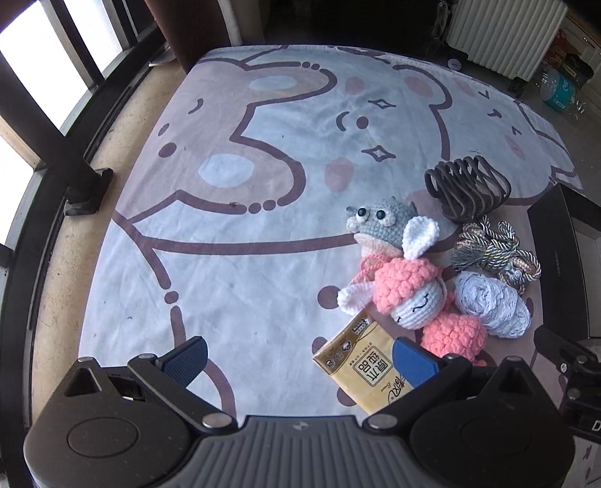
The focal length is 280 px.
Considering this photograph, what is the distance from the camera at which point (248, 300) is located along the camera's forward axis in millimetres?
238

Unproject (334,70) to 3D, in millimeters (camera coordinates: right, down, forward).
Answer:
(52, -304, 333)

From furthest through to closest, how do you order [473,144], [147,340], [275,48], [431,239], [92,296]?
[275,48]
[473,144]
[92,296]
[147,340]
[431,239]

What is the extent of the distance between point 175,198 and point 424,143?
295mm

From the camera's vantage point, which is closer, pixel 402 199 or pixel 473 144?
pixel 402 199

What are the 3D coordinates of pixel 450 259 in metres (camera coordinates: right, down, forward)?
(0.147, -0.015, 0.245)

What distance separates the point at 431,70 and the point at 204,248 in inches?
17.88

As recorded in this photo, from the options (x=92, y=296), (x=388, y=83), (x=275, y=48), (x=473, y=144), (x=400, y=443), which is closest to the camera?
(x=400, y=443)

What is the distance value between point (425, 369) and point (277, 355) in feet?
0.47

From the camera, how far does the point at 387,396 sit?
0.19 meters

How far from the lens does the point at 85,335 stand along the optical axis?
0.776 feet

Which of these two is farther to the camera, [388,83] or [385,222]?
[388,83]

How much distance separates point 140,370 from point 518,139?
0.53m

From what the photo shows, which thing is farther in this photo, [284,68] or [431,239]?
[284,68]

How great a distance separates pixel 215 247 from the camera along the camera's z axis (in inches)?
9.96

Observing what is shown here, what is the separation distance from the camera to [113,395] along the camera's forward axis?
6.3 cm

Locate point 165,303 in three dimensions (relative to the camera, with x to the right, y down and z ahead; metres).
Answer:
(-0.125, 0.027, 0.240)

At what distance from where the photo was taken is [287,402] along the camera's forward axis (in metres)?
0.21

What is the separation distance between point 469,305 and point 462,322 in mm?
28

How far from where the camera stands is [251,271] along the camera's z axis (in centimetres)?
24.5

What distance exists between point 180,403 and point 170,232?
23.2 cm

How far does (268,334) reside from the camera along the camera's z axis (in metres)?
0.23

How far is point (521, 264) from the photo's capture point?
205mm
